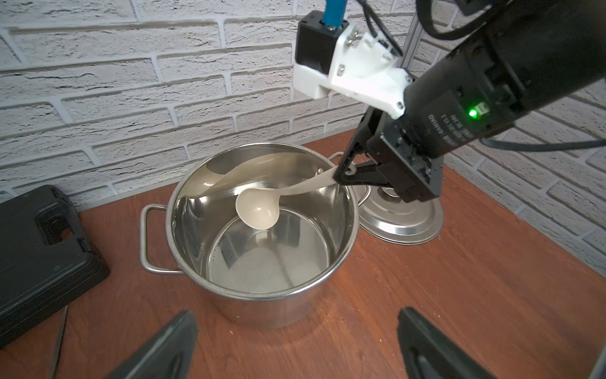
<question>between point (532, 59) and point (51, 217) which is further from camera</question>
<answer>point (51, 217)</answer>
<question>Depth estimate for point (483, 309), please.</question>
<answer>about 39.0 centimetres</answer>
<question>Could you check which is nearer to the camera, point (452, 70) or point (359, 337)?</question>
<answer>point (452, 70)</answer>
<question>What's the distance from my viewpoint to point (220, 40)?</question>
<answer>about 43.2 centimetres</answer>
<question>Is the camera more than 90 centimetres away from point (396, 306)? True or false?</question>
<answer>false</answer>
